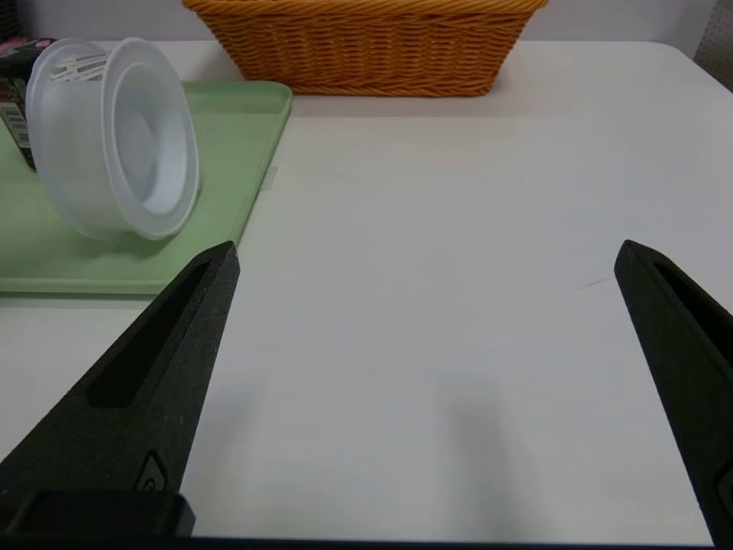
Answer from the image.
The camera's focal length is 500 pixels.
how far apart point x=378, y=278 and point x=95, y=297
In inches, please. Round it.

6 inches

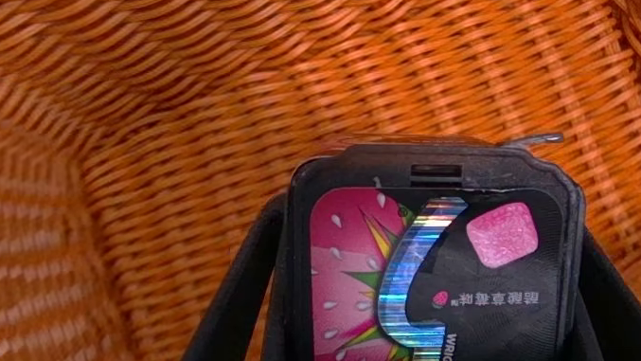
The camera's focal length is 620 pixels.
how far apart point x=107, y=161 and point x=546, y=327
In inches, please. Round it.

9 inches

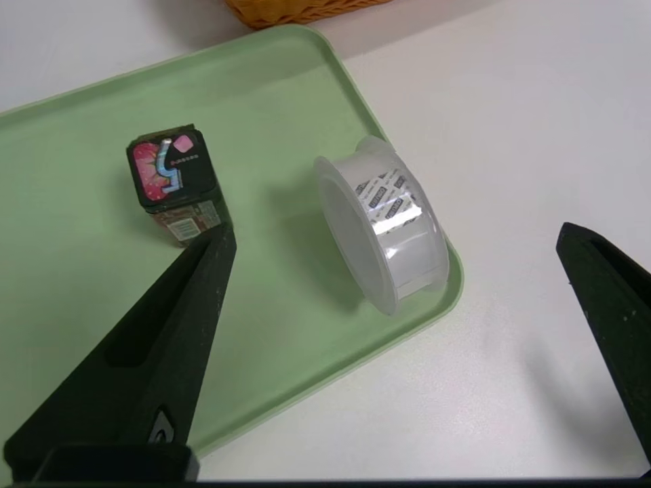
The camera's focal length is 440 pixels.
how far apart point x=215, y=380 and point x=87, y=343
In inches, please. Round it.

3 inches

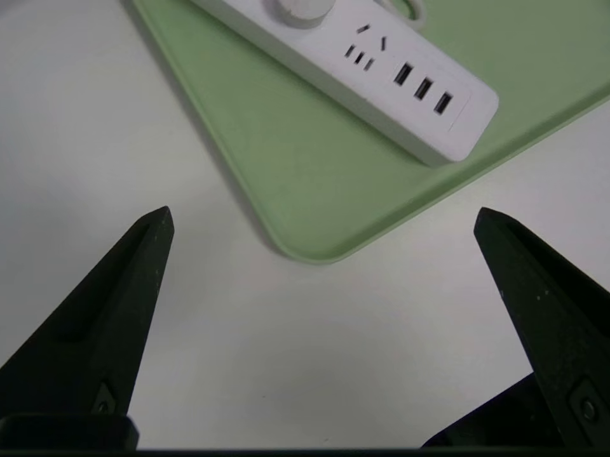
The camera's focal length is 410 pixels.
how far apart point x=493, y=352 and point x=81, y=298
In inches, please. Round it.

11 inches

